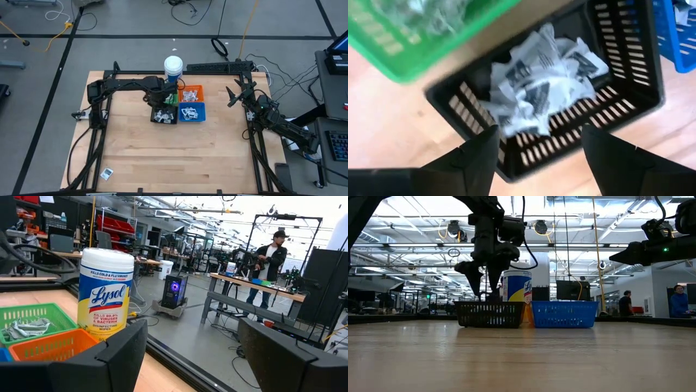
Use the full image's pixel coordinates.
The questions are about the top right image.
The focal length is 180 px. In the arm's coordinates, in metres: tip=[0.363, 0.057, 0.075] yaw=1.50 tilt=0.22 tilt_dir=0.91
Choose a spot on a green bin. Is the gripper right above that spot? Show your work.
Green bin: pixel (419, 40)
Going straight down, the gripper lands at: (526, 101)
Gap right in the picture ≈ -0.076 m
Gap up in the picture ≈ 0.048 m
Picture right, in the arm's axes = (cos(yaw), sin(yaw)) = (cos(1.50), sin(1.50)) = (0.071, 0.997)
Picture up, in the arm's axes = (-sin(yaw), cos(yaw)) = (-0.997, 0.071)
Move = gap right × picture right + gap up × picture up = -0.076 × (0.071, 0.997) + 0.048 × (-0.997, 0.071) = (-0.053, -0.072) m
Goal = tip + move = (0.363, 0.057) + (-0.053, -0.072) = (0.310, -0.015) m
Length of the move = √((-0.053)² + (-0.072)²) = 0.089 m
Lined up (within 0.02 m)? 0.089 ≥ 0.02, so no
